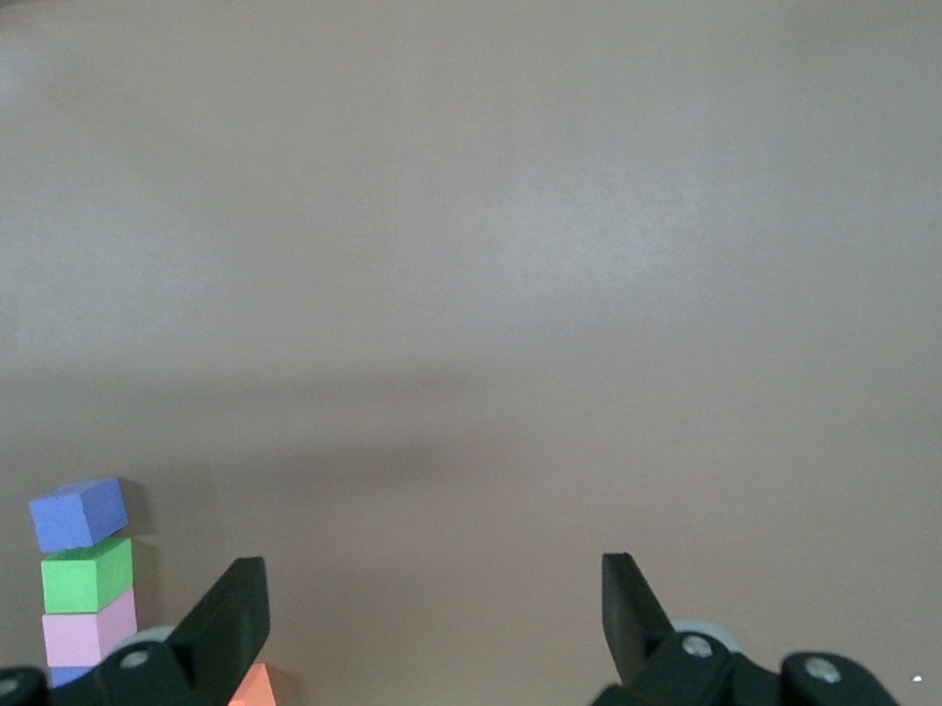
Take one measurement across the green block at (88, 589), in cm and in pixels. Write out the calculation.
Real size ~ 7.1 cm
Edges: (85, 547), (91, 613)
Size in the image = sqrt((91 - 85)**2 + (613 - 547)**2) = 66 px
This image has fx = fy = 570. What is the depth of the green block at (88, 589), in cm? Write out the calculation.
Depth = focal length * real size / size in the image = 570 * 7.1 / 66 = 61.3 cm
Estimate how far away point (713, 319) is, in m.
0.61
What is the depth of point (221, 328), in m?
0.64
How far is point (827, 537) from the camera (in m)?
0.63
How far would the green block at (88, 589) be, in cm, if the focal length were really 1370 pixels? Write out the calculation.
Depth = focal length * real size / size in the image = 1370 * 7.1 / 66 = 147.4 cm
